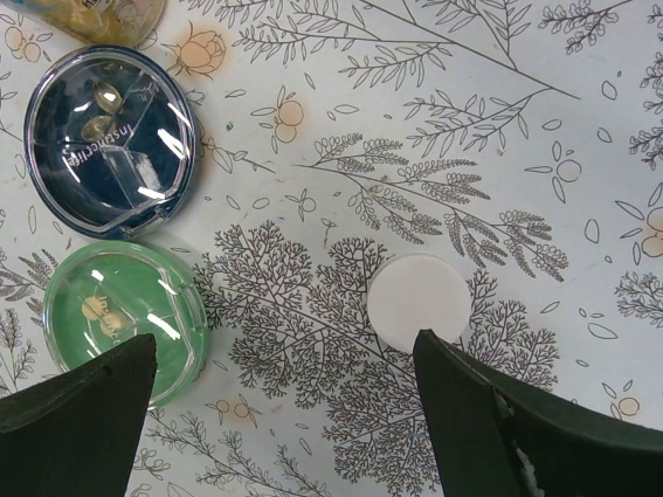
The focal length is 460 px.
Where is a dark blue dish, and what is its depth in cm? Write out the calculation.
Position in the image: (110, 163)
Endpoints: (109, 46), (109, 237)
Size in pixels = 237 − 46 = 191 px
Real size ≈ 7.3 cm
Distance from the camera = focal length × real size ÷ size in pixels = 460 × 7.3 ÷ 191 = 17.6 cm
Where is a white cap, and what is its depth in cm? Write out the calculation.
Position in the image: (420, 292)
Endpoints: (369, 313), (466, 288)
Size in pixels = √((466 − 369)² + (313 − 288)²) = 100 px
Real size ≈ 3.7 cm
Distance from the camera = focal length × real size ÷ size in pixels = 460 × 3.7 ÷ 100 = 17.0 cm
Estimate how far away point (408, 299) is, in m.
0.175
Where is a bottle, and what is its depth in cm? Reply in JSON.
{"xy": [118, 22], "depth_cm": 16.9}
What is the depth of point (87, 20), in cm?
15.9
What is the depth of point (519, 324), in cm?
17.9
